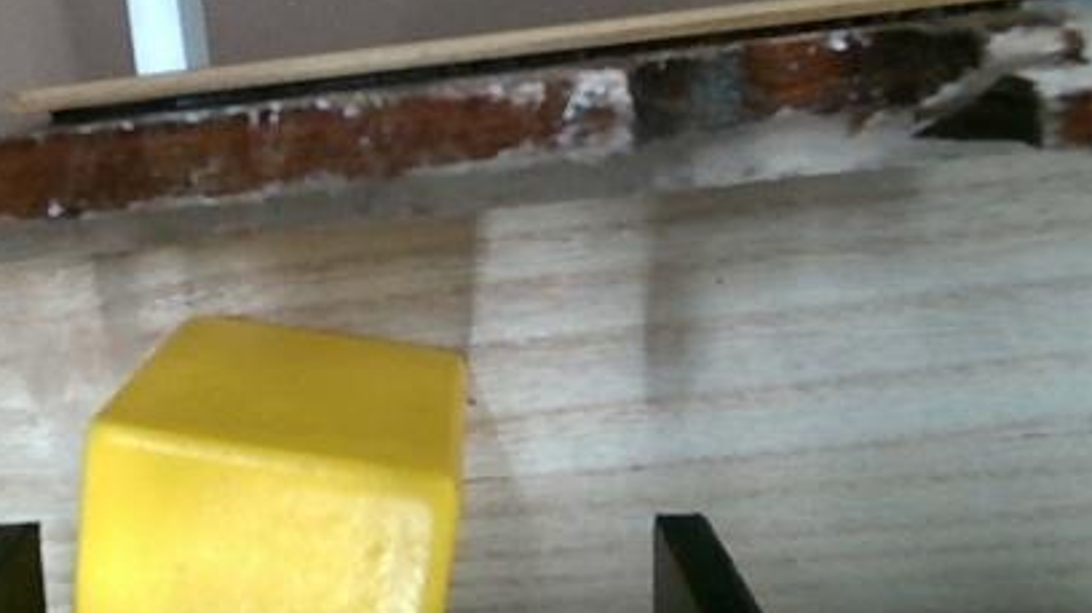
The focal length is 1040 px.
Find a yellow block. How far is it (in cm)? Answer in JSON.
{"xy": [271, 469], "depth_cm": 13.2}
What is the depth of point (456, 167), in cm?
10.4
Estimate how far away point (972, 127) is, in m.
0.11
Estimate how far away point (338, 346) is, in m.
0.17
